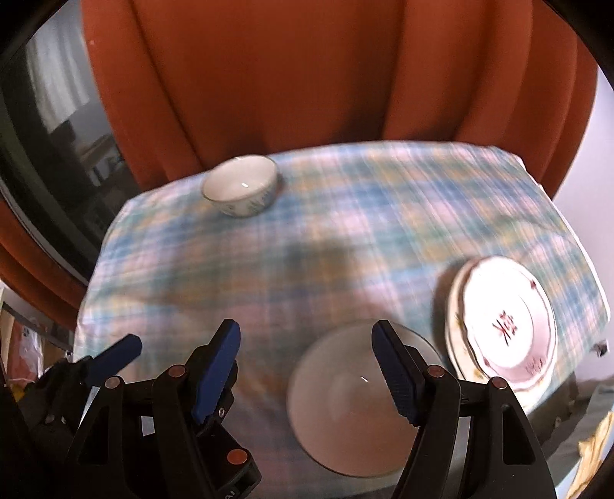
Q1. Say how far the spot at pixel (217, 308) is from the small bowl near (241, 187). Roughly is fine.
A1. 21 centimeters.

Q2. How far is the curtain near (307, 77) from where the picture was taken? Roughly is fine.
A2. 34 centimeters.

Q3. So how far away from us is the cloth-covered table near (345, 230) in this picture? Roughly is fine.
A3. 34 centimeters.

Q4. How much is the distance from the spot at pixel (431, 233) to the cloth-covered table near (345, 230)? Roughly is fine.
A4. 14 centimeters.

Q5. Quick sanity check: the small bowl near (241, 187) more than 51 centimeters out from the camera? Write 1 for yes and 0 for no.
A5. 0

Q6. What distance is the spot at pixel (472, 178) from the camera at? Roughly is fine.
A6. 40 centimeters.

